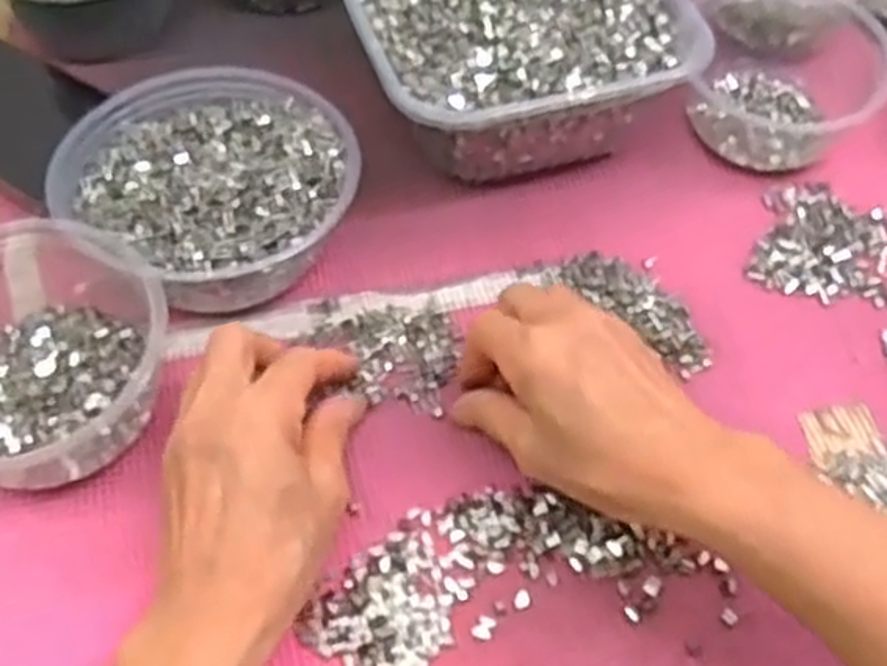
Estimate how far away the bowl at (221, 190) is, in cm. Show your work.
Endpoints: (44, 190), (357, 190)
Real span ≈ 15.5 cm
Apparent span = 357 − 44 = 313 px
Focal length ≈ 990 px
Depth = focal length × real span ÷ apparent span = 990 × 15.5 ÷ 313 = 49.0 cm
